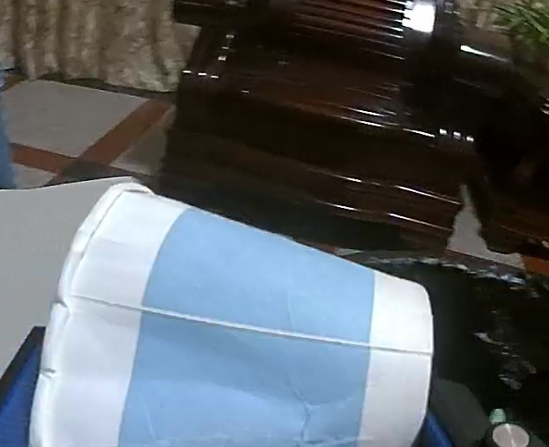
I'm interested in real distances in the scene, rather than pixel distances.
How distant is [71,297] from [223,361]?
0.032 metres

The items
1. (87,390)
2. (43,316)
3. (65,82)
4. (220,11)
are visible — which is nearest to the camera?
(87,390)

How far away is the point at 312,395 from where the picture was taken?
0.293ft

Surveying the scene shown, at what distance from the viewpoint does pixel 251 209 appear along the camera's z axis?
144.1 centimetres

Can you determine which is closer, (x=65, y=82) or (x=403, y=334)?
(x=403, y=334)

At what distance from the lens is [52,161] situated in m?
1.521

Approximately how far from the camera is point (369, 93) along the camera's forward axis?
1435 millimetres

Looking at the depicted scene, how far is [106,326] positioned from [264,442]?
37 millimetres

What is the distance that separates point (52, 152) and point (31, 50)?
2.801ft

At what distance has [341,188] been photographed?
4.229 feet

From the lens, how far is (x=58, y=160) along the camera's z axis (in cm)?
152.6

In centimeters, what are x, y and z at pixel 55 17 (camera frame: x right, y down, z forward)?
(-94.9, -91.2, 201.2)

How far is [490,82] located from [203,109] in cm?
70.6

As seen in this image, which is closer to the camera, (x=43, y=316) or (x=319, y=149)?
(x=43, y=316)

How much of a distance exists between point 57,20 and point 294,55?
1.118 m

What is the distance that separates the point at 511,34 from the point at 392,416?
72.48 inches

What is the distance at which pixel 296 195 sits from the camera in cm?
131.8

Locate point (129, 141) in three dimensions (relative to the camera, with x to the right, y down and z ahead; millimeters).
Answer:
(-497, -283, 1716)

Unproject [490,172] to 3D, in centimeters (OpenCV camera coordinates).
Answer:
(72.8, -16.5, 163.0)

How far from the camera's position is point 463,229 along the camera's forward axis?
158.4cm

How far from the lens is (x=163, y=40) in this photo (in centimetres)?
204.6

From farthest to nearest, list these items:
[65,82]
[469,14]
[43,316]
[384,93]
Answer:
1. [65,82]
2. [469,14]
3. [384,93]
4. [43,316]

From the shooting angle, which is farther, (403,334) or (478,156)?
(478,156)
